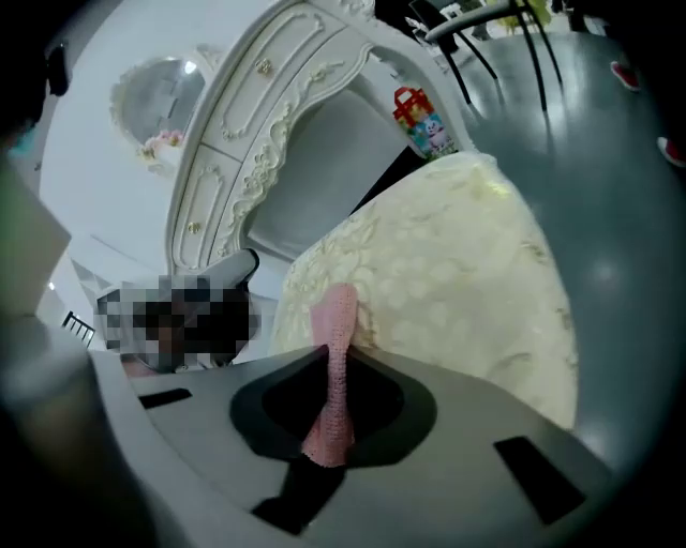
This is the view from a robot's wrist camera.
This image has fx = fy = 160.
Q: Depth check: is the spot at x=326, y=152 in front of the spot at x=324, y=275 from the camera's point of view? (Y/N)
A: N
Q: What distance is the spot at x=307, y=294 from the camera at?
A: About 189 millimetres
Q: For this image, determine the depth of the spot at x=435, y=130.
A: About 473 millimetres
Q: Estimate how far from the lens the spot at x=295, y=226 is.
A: About 871 millimetres
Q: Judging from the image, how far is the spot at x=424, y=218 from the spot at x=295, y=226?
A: About 857 millimetres
